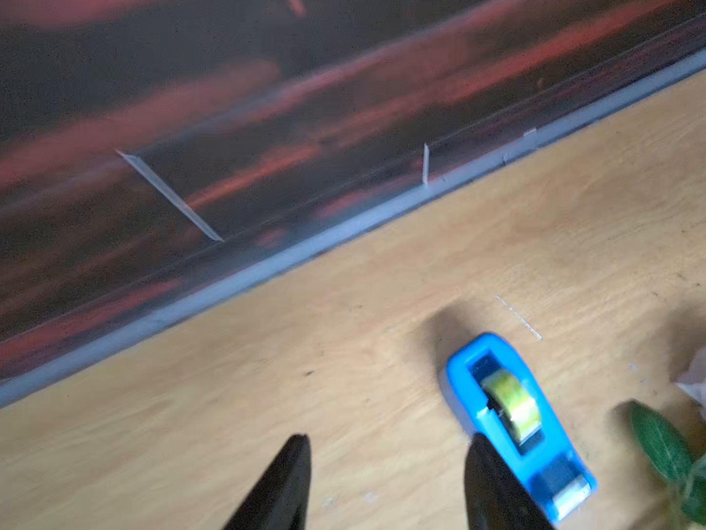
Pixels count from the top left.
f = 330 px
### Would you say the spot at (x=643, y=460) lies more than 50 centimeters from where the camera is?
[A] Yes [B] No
[B]

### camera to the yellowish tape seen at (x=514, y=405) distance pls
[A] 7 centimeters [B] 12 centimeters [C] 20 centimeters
[C]

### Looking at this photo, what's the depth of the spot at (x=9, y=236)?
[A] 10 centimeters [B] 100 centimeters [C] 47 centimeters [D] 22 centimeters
[D]

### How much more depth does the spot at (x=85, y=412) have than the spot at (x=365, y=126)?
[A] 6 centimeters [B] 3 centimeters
[A]

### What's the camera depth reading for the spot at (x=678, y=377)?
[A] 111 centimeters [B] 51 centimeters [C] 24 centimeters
[C]

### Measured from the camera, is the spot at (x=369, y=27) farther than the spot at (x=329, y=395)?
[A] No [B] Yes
[A]

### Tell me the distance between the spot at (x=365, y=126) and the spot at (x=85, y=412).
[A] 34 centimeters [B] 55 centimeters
[A]

